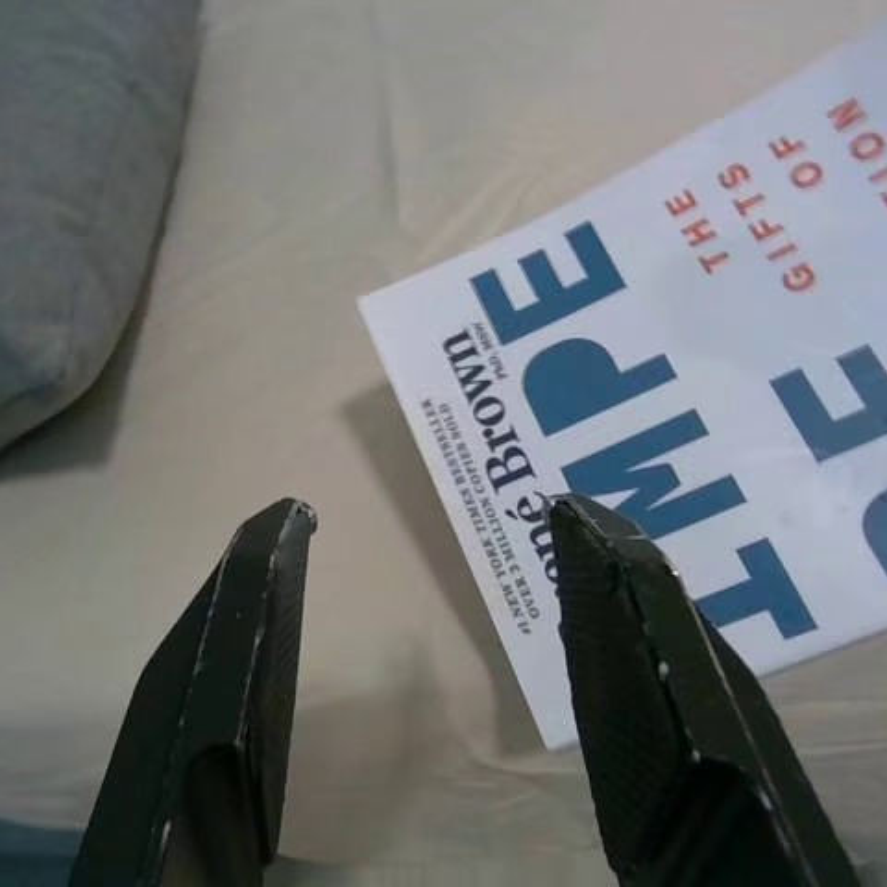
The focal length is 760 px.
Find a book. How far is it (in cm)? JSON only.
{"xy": [712, 350], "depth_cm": 21.0}
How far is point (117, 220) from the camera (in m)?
0.358
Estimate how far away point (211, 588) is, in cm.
8.5
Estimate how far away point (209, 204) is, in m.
0.430
